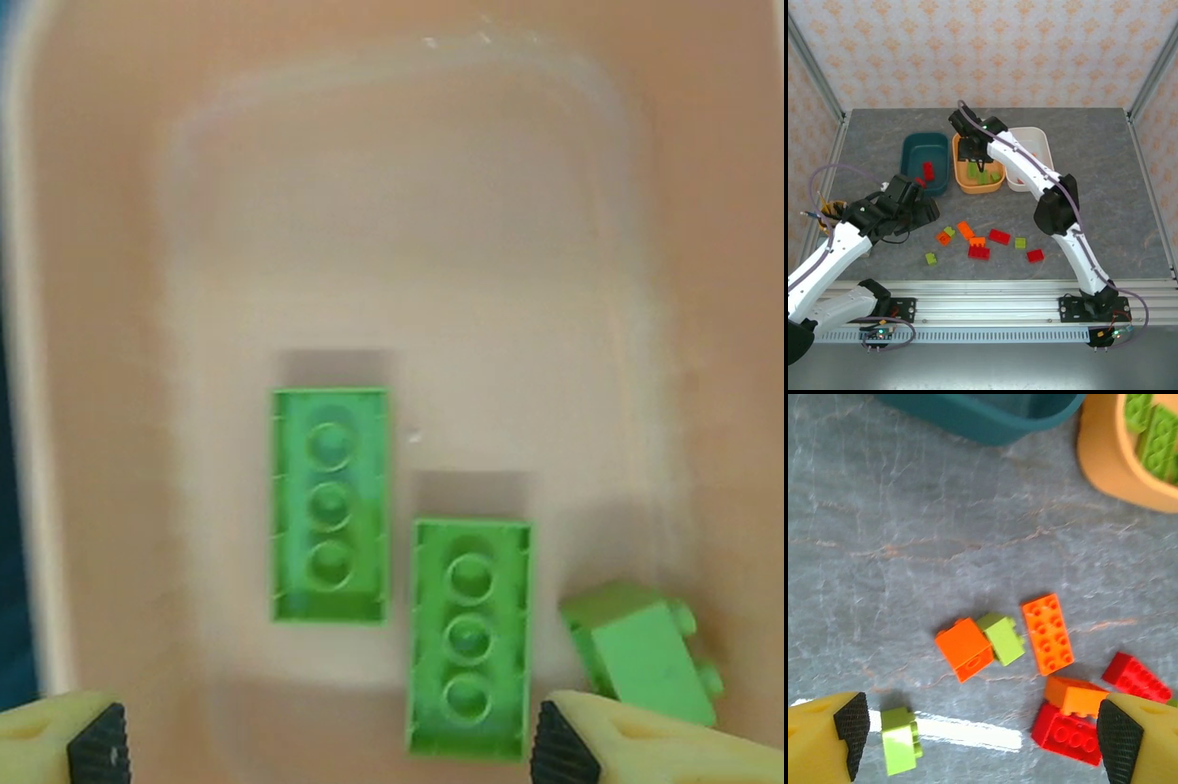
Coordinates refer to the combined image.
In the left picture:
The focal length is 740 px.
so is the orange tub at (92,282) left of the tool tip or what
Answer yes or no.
Yes

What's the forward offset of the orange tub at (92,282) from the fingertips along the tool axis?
Roughly 4.3 inches.

